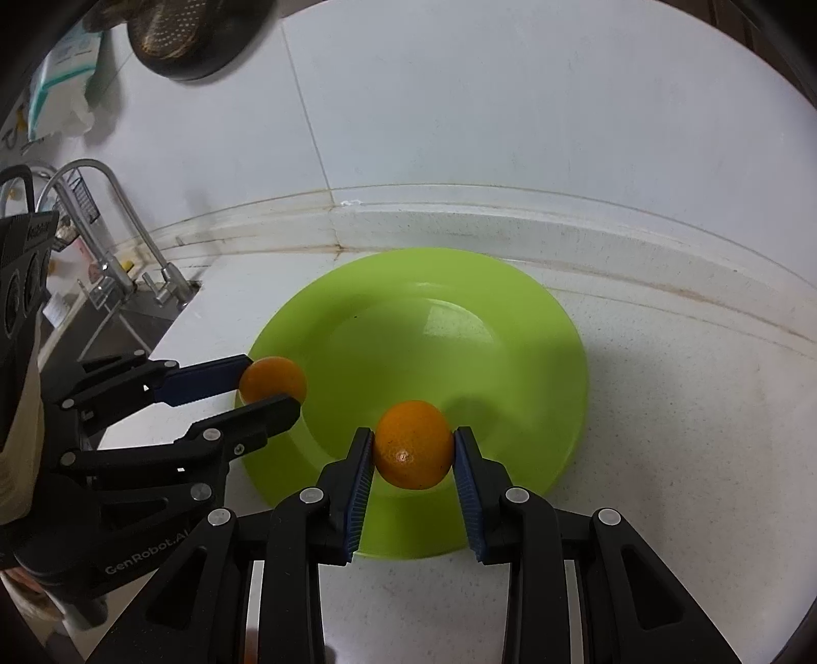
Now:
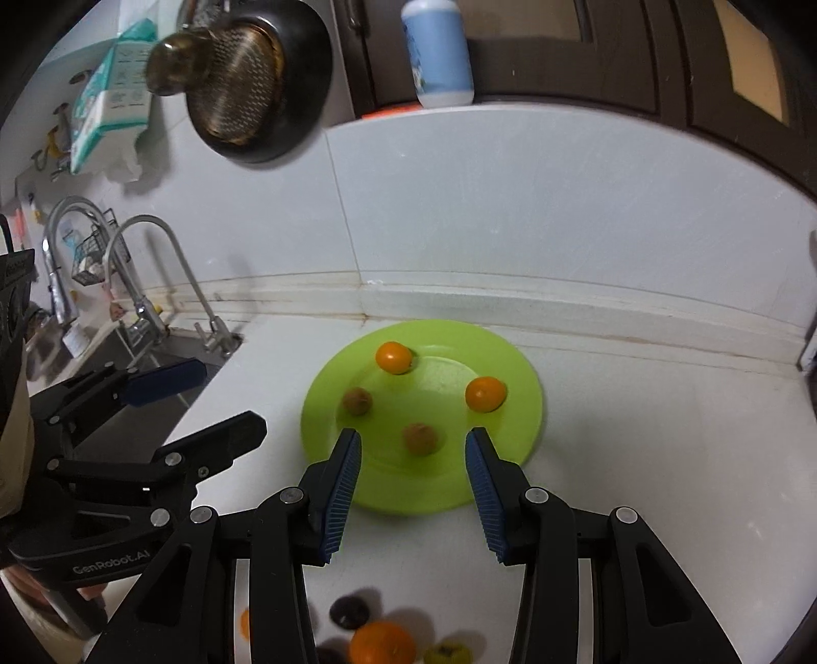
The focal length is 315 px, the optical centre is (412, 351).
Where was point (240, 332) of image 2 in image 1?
[198, 279]
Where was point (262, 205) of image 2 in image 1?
[214, 125]
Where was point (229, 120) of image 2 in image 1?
[166, 34]
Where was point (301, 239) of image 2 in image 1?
[258, 158]
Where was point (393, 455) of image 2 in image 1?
hidden
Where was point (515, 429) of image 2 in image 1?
[547, 418]
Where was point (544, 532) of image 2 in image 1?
on the gripper
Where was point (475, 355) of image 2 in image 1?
[486, 298]
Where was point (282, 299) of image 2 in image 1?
[243, 235]
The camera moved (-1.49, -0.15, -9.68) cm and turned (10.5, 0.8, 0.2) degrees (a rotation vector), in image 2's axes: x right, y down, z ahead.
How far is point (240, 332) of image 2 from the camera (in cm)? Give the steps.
Match in image 1: (198, 279)
Lens distortion: too large to triangulate
Estimated depth ≈ 44.3 cm
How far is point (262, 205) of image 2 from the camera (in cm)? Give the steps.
Match in image 1: (214, 125)
Lens distortion: too large to triangulate
Estimated depth ≈ 35.0 cm
